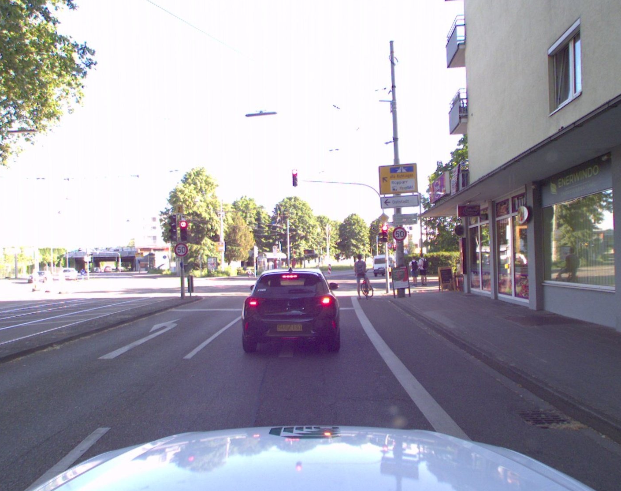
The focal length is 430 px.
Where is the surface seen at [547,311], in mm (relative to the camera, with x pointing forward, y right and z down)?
(10204, 5577, 1561)

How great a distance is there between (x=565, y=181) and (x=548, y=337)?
404cm

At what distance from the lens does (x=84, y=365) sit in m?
6.35

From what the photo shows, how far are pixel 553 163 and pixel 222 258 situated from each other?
164 feet

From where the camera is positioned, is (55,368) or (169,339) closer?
(55,368)

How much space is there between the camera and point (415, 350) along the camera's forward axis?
7.27m

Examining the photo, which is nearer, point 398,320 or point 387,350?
point 387,350

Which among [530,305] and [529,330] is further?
[530,305]

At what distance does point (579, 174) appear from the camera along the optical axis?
8.97m

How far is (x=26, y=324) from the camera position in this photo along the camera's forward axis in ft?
38.2

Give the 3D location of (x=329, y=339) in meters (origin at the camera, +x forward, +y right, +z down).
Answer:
(7.24, 0.32, 1.60)

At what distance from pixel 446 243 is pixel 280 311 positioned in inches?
1344

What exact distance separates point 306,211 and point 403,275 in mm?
40110

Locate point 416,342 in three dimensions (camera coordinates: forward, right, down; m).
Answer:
(7.88, 1.94, 1.79)

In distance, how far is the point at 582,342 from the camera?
6730mm

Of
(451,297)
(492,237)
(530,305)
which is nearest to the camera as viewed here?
(530,305)

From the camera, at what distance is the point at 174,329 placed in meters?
10.0

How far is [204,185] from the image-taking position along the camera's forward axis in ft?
194

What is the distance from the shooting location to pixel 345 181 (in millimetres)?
21046

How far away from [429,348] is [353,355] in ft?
4.88

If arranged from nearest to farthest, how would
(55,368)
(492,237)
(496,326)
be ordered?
(55,368)
(496,326)
(492,237)

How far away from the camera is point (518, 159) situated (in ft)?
26.6

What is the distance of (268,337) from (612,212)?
6270mm
